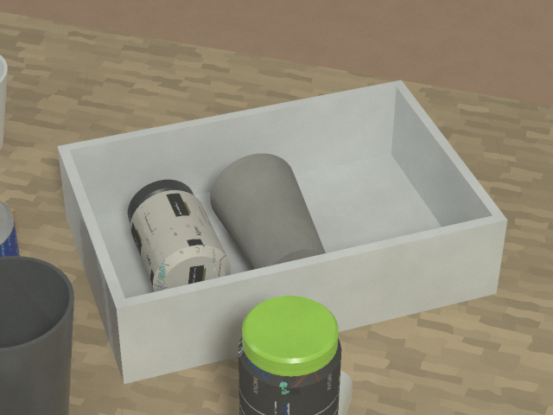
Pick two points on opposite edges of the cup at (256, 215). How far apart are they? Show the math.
Physical span ≈ 6.5 cm
Edges: (225, 228), (302, 197)
Apparent span = √((302 − 225)² + (228 − 197)²) = 83 px
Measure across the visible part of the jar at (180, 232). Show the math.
Physical span ≈ 6.0 cm
Edges: (137, 249), (209, 221)
Apparent span = √((209 − 137)² + (249 − 221)²) = 77 px
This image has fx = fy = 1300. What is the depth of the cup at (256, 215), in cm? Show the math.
Depth = focal length × physical span / apparent span = 1300 × 6.5 / 83 = 101.8 cm
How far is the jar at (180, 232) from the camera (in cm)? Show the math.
Depth = focal length × physical span / apparent span = 1300 × 6.0 / 77 = 101.3 cm
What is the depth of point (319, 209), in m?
1.098
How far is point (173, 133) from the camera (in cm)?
106.5
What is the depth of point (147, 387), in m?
0.942
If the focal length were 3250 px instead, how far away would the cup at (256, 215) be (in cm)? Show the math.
Depth = focal length × physical span / apparent span = 3250 × 6.5 / 83 = 254.5 cm
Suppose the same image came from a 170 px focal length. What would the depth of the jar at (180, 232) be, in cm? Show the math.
Depth = focal length × physical span / apparent span = 170 × 6.0 / 77 = 13.2 cm
